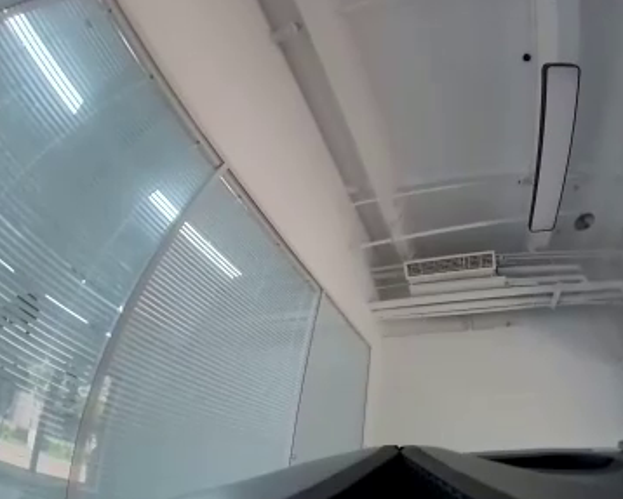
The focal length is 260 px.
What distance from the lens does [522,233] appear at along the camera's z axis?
8.149 feet

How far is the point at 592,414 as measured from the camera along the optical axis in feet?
4.485

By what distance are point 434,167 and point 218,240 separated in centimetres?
206.7

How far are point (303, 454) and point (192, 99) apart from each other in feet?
7.678

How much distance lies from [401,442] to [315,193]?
2739mm

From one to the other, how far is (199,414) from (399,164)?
256.9 centimetres

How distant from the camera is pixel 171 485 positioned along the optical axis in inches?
33.97

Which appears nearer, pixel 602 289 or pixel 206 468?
pixel 206 468

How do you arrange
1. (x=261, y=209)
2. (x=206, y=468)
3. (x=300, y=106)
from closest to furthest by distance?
(x=206, y=468), (x=261, y=209), (x=300, y=106)

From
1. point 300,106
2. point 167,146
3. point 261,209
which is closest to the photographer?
point 167,146

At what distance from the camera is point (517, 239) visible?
2558mm

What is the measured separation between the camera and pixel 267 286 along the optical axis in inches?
69.99

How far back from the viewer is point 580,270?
2.024 m

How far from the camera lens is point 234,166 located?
165.1 cm

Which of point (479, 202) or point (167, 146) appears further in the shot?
point (479, 202)

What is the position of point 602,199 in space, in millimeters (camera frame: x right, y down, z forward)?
(3014, -775, 1781)

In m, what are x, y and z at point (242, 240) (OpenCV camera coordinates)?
(-0.416, -0.057, 1.671)

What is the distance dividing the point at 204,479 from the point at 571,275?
3.757 metres

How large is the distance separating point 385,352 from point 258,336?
2.040 meters

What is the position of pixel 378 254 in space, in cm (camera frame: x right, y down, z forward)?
(86.0, 5.3, 338.4)

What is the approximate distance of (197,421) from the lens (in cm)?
110.0

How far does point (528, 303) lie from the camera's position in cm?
225.1
